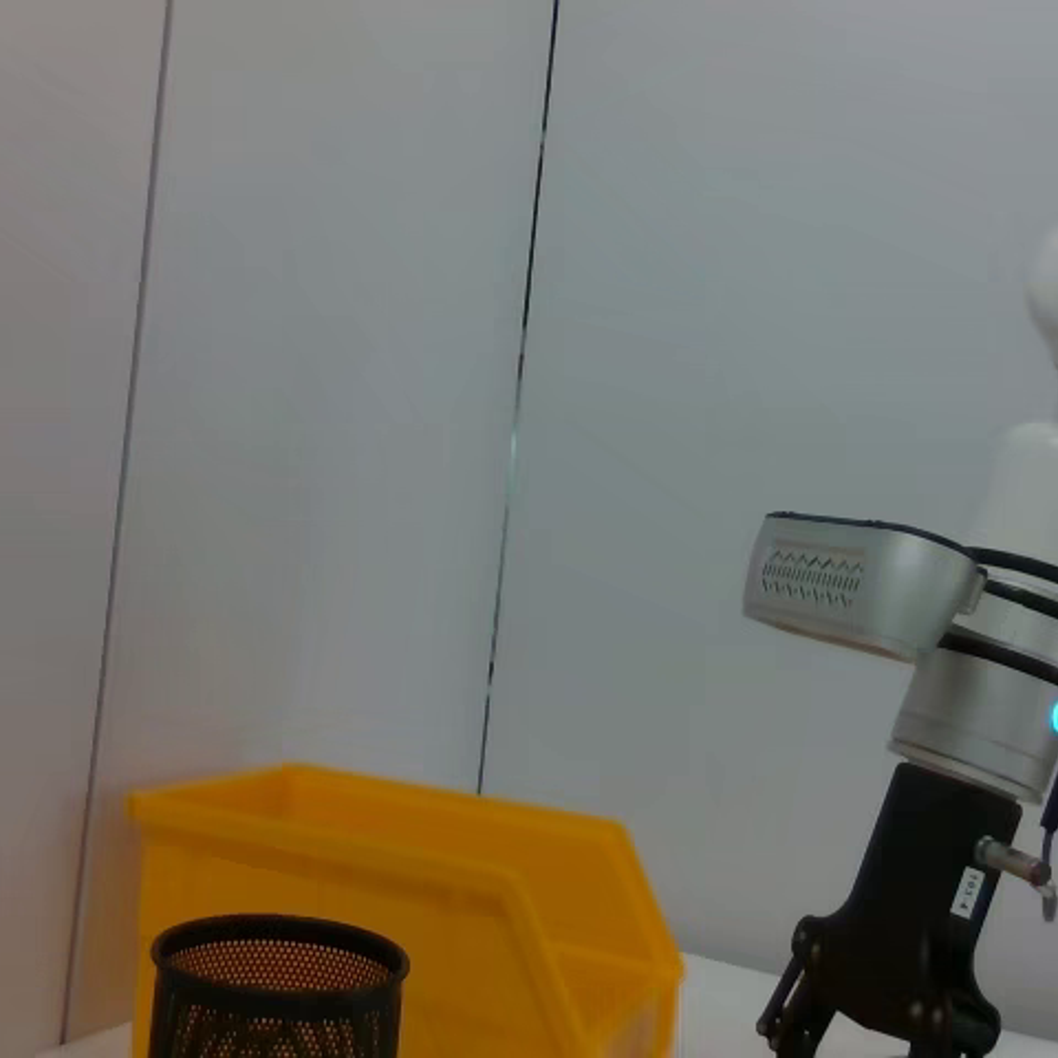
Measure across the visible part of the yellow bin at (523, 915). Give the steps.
True size ≈ 23.5 cm
Edge pixels: (139, 909), (659, 913)
Size in pixels = √((659 - 139)² + (913 - 909)²) = 520 px
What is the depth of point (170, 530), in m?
0.657
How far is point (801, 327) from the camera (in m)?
0.896
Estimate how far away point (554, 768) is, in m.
0.948
